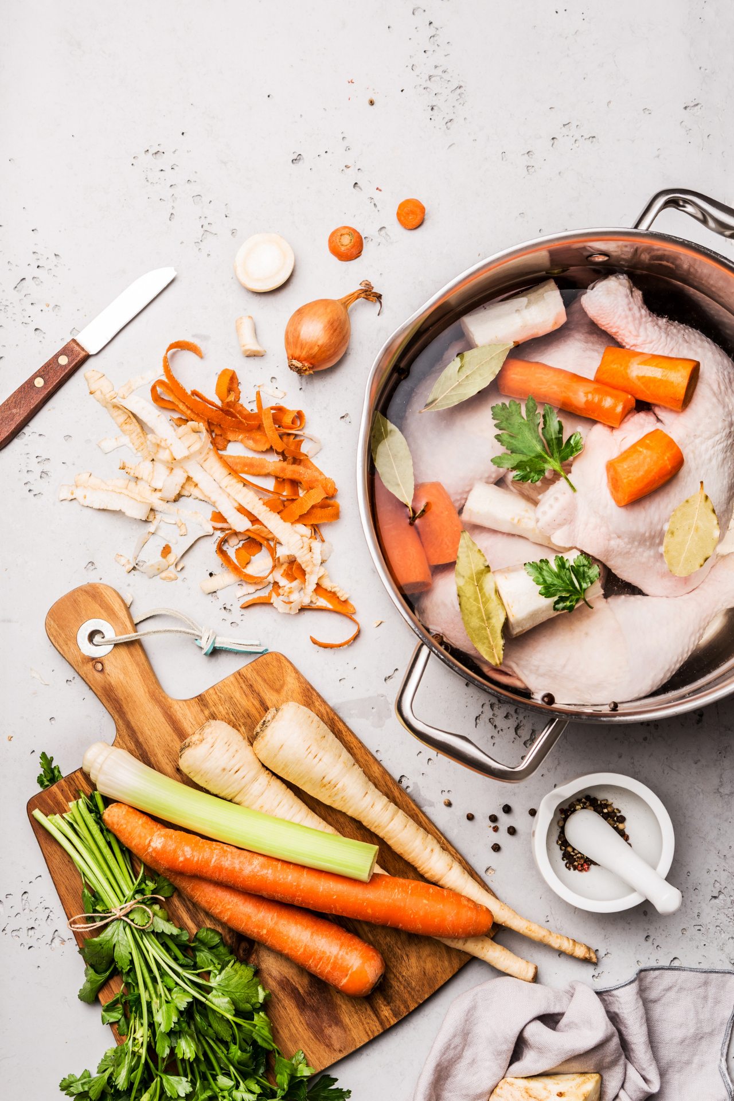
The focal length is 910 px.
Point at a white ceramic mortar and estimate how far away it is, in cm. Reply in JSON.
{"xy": [636, 827], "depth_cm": 59.3}
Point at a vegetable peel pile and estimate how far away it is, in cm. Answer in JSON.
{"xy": [222, 488], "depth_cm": 60.3}
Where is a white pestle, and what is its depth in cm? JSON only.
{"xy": [620, 859], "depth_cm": 55.8}
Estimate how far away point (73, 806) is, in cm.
58.3
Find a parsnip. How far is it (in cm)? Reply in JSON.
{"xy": [277, 799], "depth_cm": 58.6}
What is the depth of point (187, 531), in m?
0.610
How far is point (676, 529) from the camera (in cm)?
50.9
